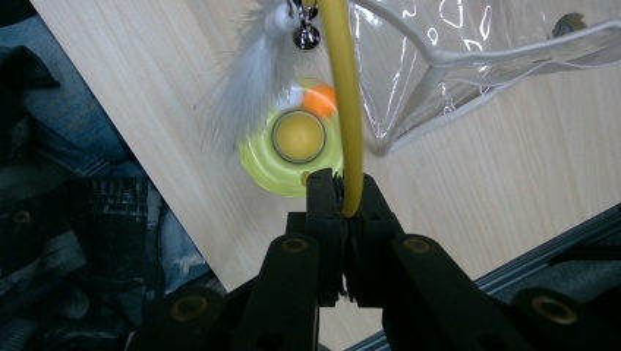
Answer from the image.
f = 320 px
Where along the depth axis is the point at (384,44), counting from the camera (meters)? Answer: Approximately 0.358 m.
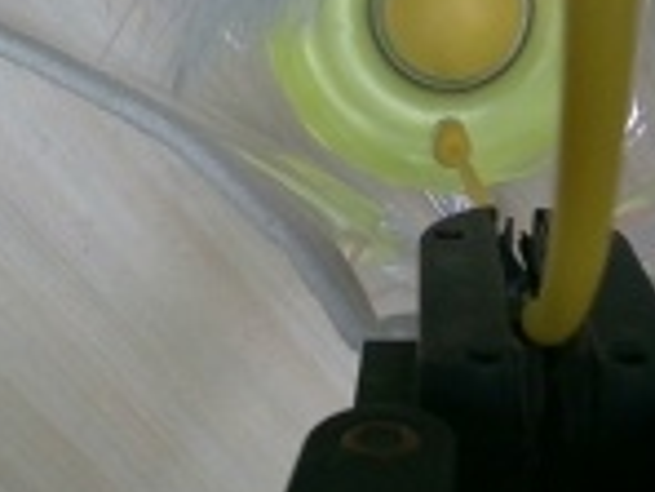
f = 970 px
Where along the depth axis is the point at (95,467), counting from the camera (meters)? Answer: Approximately 0.333 m.
